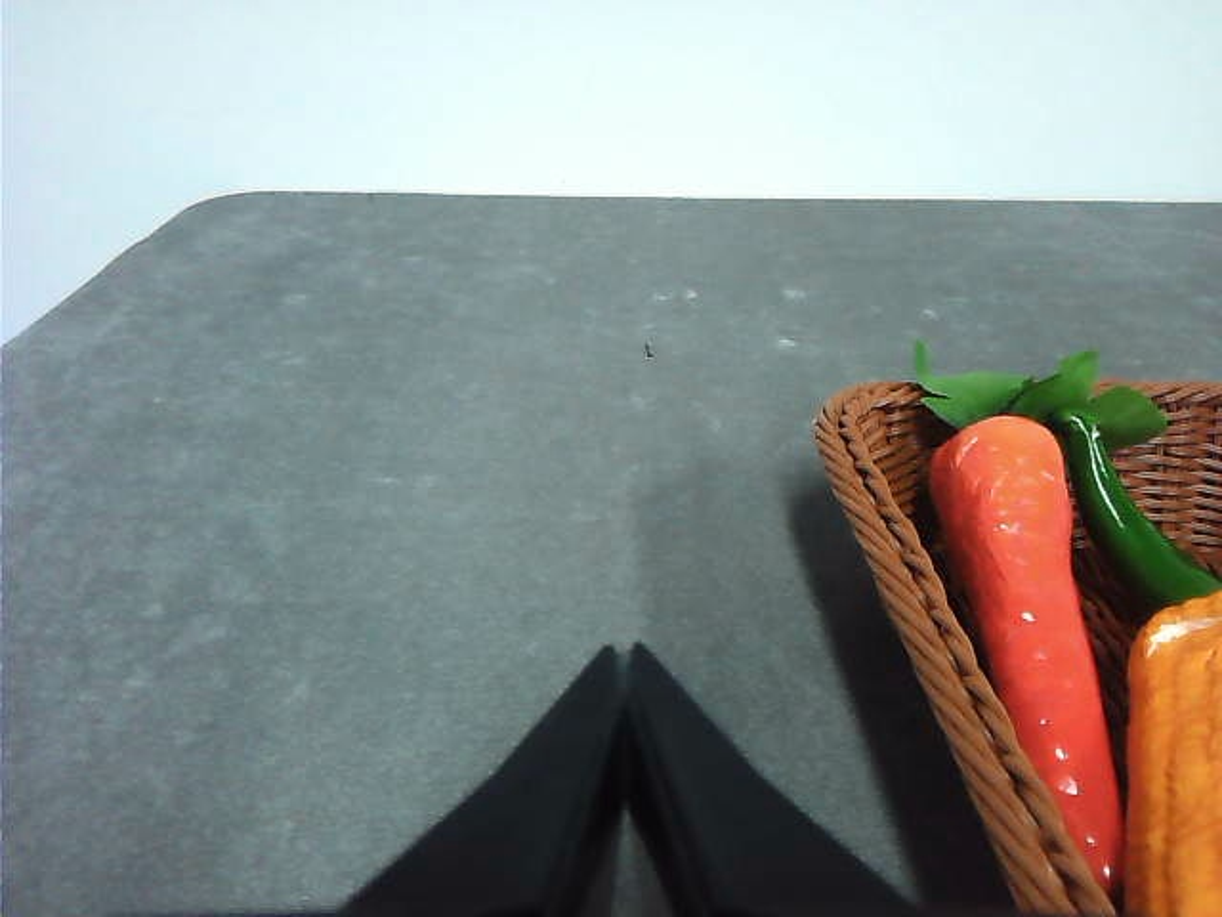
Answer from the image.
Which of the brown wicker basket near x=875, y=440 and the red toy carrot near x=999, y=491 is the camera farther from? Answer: brown wicker basket
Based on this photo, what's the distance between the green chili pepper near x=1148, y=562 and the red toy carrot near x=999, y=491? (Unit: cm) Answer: 5.9
